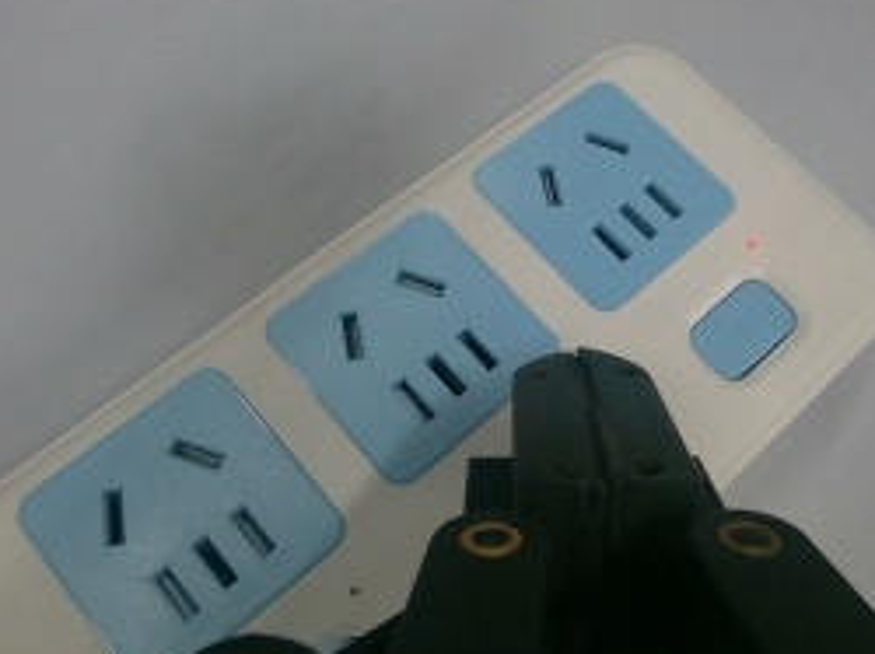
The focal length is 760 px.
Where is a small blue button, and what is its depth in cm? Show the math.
Location: (747, 323)
Edge pixels: (720, 305), (767, 352)
Size in the image = √((767 − 720)² + (352 − 305)²) = 66 px
Real size ≈ 1.1 cm
Depth = focal length × real size / size in the image = 760 × 1.1 / 66 = 12.7 cm
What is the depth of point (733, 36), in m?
0.18
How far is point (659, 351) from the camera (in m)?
0.12
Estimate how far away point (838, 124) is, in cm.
17.6
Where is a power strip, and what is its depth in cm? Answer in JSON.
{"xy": [624, 232], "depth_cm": 12.7}
